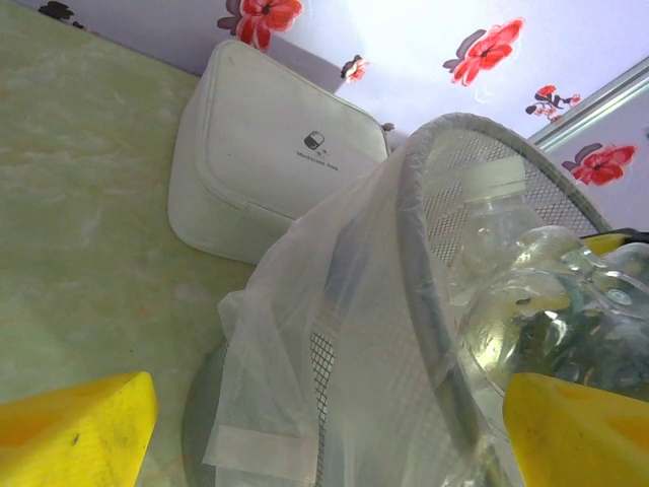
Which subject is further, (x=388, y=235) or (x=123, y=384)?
(x=388, y=235)

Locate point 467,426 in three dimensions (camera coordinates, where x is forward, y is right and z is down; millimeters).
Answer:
(100, 36, 46)

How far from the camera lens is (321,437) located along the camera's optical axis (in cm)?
14.1

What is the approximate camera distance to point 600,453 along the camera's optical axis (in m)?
0.07

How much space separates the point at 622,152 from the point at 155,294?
0.79 m

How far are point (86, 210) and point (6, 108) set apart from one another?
0.12 metres

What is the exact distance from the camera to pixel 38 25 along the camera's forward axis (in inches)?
16.23

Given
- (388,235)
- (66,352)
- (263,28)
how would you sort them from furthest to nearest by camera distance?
(263,28) > (66,352) > (388,235)

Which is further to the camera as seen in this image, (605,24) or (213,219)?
(605,24)

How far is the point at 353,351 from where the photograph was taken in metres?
0.14

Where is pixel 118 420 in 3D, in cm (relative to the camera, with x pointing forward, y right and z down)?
(8.2, -4.3, 3.7)

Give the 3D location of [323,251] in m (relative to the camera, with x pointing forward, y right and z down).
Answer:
(0.173, 0.000, 0.003)

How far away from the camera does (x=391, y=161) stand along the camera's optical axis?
162 millimetres

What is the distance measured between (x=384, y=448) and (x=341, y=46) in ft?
1.79

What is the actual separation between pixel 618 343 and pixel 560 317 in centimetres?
1.9

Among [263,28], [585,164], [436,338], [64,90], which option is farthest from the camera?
[585,164]

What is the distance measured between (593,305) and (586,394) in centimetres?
7.7

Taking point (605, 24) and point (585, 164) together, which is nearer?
point (605, 24)

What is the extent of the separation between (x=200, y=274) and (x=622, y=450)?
14.52 inches

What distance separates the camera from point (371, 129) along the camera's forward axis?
54.0 centimetres

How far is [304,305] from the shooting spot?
0.16m

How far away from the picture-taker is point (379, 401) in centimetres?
12.3

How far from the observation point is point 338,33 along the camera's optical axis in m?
0.53
